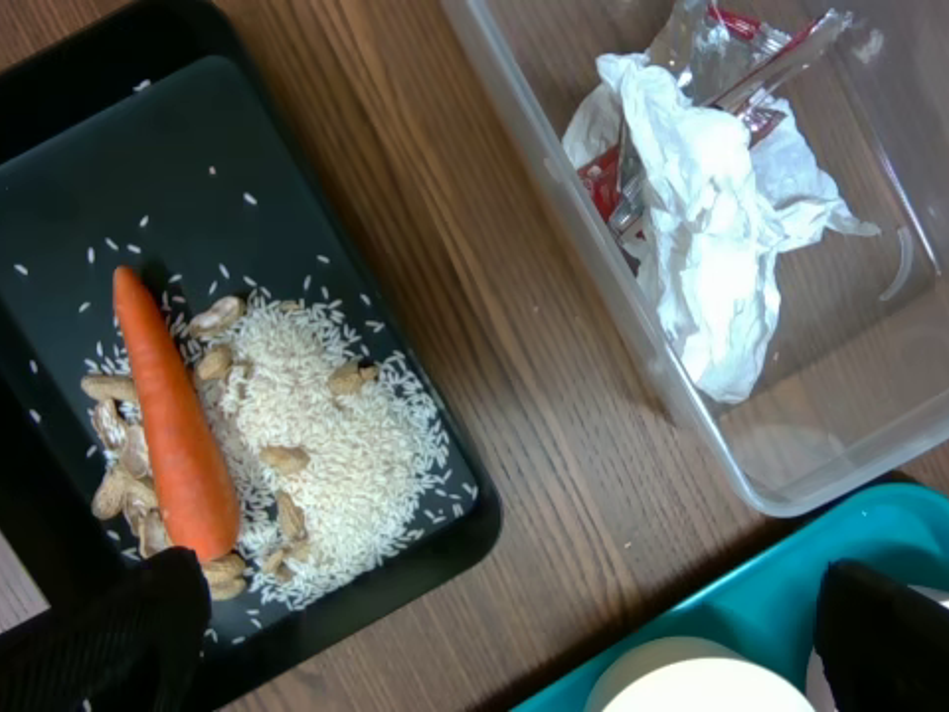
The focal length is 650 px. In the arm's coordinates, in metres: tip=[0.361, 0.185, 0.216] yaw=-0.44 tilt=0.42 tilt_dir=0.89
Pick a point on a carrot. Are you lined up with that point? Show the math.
Carrot: pixel (198, 501)
Where the gripper would land: (465, 405)
Gap right in the picture ~ -0.117 m
Gap up in the picture ~ -0.038 m
Picture right, in the arm's axes = (cos(yaw), sin(yaw)) = (cos(-0.44), sin(-0.44)) = (0.905, -0.426)
Picture up, in the arm's axes = (-sin(yaw), cos(yaw)) = (0.426, 0.905)
Move = gap right * picture right + gap up * picture up = -0.117 * (0.905, -0.426) + (-0.038) * (0.426, 0.905) = (-0.122, 0.015) m
Goal = tip + move = (0.361, 0.185) + (-0.122, 0.015) = (0.239, 0.200) m
Length of the move = sqrt((-0.122)**2 + 0.015**2) = 0.123 m
Lined up (within 0.02 m)? 0.123 >= 0.02, so no
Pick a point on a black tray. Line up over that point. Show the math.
Black tray: pixel (62, 155)
Where the gripper would land: (465, 405)
Gap right in the picture ~ -0.183 m
Gap up in the picture ~ 0.115 m
Picture right, in the arm's axes = (cos(yaw), sin(yaw)) = (cos(-0.44), sin(-0.44)) = (0.905, -0.426)
Picture up, in the arm's axes = (-sin(yaw), cos(yaw)) = (0.426, 0.905)
Move = gap right * picture right + gap up * picture up = -0.183 * (0.905, -0.426) + 0.115 * (0.426, 0.905) = (-0.117, 0.182) m
Goal = tip + move = (0.361, 0.185) + (-0.117, 0.182) = (0.244, 0.367) m
Length of the move = sqrt((-0.117)**2 + 0.182**2) = 0.216 m
Lined up before moving (within 0.02 m)? 0.216 >= 0.02, so no
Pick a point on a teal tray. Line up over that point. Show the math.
Teal tray: pixel (896, 527)
Where the gripper would land: (465, 405)
Gap right in the picture ~ 0.226 m
Gap up in the picture ~ -0.064 m
Picture right, in the arm's axes = (cos(yaw), sin(yaw)) = (cos(-0.44), sin(-0.44)) = (0.905, -0.426)
Picture up, in the arm's axes = (-sin(yaw), cos(yaw)) = (0.426, 0.905)
Move = gap right * picture right + gap up * picture up = 0.226 * (0.905, -0.426) + (-0.064) * (0.426, 0.905) = (0.177, -0.154) m
Goal = tip + move = (0.361, 0.185) + (0.177, -0.154) = (0.538, 0.031) m
Length of the move = sqrt(0.177**2 + (-0.154)**2) = 0.235 m
Lined up before moving (within 0.02 m)? 0.235 >= 0.02, so no
